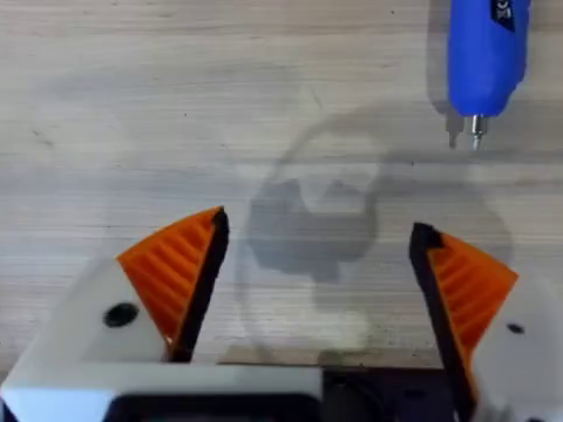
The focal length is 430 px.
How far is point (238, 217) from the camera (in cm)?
31.5
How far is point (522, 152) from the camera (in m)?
0.30
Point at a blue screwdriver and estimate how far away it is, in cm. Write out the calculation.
Position in the image: (487, 46)
Edges: (447, 71), (522, 76)
Size in pixels = sqrt((522 - 447)^2 + (76 - 71)^2) = 75 px
Real size: about 4.3 cm
Depth = focal length * real size / size in pixels = 430 * 4.3 / 75 = 24.7 cm
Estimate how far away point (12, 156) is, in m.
0.32
